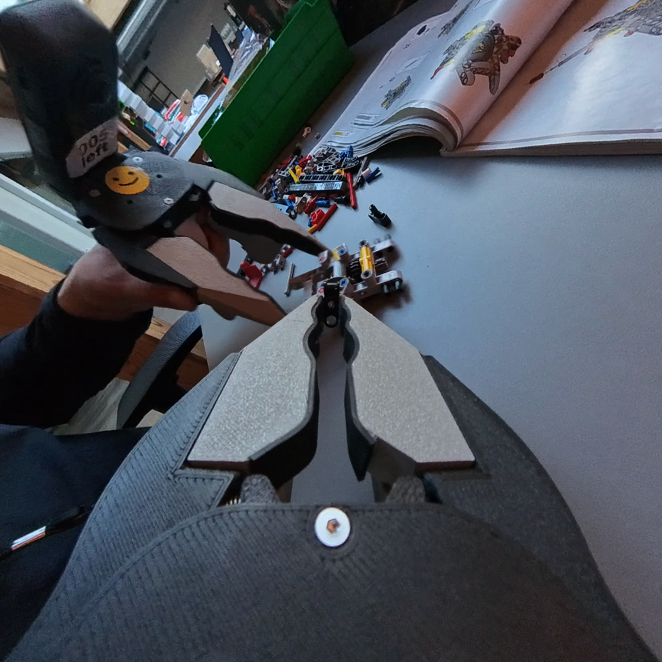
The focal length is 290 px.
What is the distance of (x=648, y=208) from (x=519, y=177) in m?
0.067

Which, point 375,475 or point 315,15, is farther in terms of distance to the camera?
point 315,15

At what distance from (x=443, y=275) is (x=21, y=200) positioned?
5.615 metres

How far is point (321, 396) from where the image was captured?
19.2 centimetres

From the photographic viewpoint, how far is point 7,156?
13.410 feet

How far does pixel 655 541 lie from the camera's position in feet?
0.276

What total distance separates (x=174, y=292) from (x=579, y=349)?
0.775ft

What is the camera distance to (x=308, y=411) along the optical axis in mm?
76

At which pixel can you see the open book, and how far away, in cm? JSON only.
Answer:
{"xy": [511, 92], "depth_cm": 19.9}

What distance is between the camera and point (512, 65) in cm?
18.7

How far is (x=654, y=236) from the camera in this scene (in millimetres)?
116

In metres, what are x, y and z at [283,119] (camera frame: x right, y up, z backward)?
(-0.079, 0.351, -0.481)

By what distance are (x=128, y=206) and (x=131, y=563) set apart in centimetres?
20.6

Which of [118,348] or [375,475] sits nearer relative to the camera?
[375,475]

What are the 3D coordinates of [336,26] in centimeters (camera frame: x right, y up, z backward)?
(0.9, 45.9, -43.5)

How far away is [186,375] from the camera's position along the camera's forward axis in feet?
3.416

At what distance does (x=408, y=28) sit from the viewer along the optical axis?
0.393 m

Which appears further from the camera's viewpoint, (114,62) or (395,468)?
(114,62)
